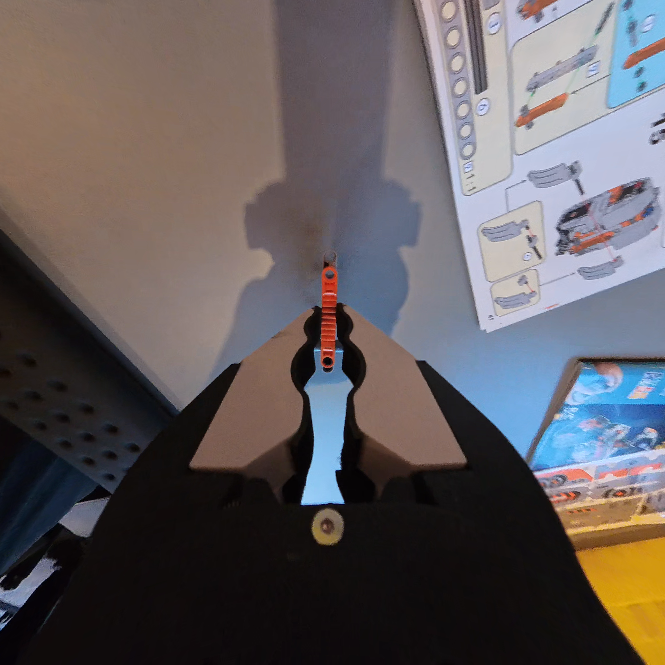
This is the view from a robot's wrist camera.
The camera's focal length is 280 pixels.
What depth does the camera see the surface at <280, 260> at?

~6.4 inches.

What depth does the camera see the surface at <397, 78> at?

~4.9 inches.

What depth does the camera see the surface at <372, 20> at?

~4.5 inches.

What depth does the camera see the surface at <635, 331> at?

~7.4 inches.

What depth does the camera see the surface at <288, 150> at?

~5.4 inches.

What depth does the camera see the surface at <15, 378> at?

~6.9 inches.

